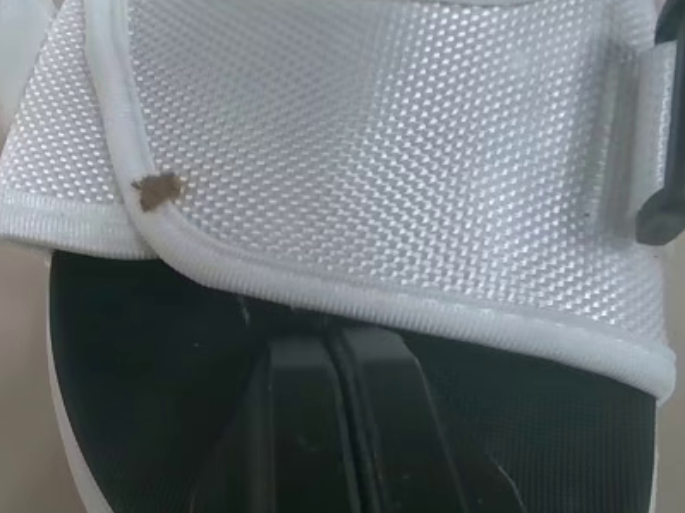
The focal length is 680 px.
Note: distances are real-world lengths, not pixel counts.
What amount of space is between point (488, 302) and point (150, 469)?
2.02 inches

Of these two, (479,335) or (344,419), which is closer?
(344,419)

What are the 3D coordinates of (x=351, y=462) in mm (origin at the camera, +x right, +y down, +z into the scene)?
(1, 19, 61)

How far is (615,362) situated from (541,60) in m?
0.046

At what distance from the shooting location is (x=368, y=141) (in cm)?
9.9

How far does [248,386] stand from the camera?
0.265ft

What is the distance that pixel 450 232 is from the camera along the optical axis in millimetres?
96

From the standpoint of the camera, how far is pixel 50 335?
0.098 m

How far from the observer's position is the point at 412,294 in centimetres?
9.2

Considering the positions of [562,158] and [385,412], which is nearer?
[385,412]

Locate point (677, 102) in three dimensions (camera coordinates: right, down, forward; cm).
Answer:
(4.3, -2.0, 9.4)

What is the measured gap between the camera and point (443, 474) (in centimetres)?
6.0

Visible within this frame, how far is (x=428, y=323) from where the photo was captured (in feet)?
0.301

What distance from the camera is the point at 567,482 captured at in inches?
3.61

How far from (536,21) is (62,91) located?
7.5 centimetres

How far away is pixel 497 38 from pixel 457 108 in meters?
0.013
